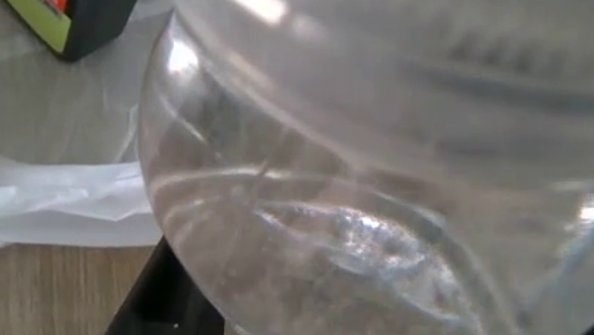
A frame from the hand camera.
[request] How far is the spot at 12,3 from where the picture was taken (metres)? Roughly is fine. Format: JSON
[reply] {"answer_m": 0.22}
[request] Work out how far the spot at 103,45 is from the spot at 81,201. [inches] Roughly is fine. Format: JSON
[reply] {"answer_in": 4}
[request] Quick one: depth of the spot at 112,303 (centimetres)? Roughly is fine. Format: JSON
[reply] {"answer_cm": 22}
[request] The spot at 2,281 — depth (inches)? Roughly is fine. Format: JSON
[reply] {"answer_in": 8}
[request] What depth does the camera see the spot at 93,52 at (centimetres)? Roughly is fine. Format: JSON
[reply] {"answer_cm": 25}
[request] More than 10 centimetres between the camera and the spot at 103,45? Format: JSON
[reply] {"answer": true}
